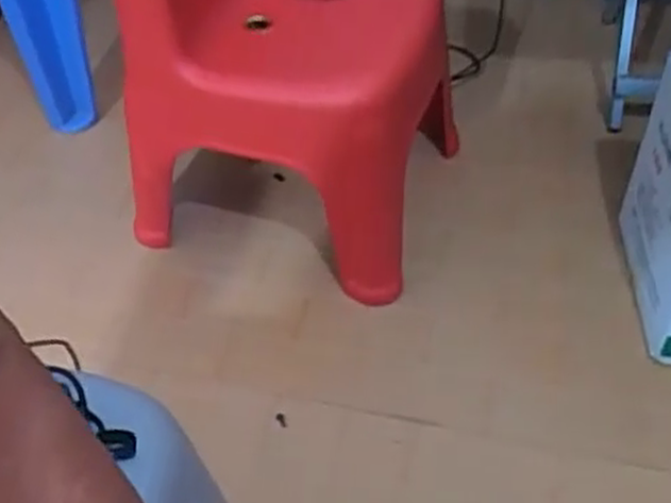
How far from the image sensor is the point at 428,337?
3.605 feet

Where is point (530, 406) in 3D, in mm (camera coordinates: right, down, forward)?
(236, 188, 1038)

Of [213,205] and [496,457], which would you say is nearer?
[496,457]

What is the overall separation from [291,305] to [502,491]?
345 mm

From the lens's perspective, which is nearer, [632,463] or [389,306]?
[632,463]

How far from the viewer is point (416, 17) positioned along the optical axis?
124.1cm

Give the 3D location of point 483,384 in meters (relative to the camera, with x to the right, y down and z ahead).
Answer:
(0.184, 0.165, 1.059)

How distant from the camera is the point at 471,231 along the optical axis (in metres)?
1.229

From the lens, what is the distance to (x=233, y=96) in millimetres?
979

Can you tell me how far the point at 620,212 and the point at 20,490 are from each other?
3.789 feet

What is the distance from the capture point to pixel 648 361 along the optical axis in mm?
1074

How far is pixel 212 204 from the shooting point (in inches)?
49.30

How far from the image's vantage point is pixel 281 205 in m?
1.211

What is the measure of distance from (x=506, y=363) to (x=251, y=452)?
0.353 m

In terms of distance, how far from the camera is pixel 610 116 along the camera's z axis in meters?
1.450

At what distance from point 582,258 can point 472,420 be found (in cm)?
35.0

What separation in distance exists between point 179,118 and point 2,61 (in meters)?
0.603

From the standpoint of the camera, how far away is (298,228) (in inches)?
47.37

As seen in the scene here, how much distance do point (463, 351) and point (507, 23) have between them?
0.960m

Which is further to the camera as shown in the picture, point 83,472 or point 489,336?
point 489,336

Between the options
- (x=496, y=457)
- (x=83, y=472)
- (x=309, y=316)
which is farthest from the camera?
(x=309, y=316)

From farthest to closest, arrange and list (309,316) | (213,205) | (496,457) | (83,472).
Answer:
(213,205) → (309,316) → (496,457) → (83,472)

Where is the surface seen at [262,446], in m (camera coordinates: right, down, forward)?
(-0.087, 0.228, 0.972)
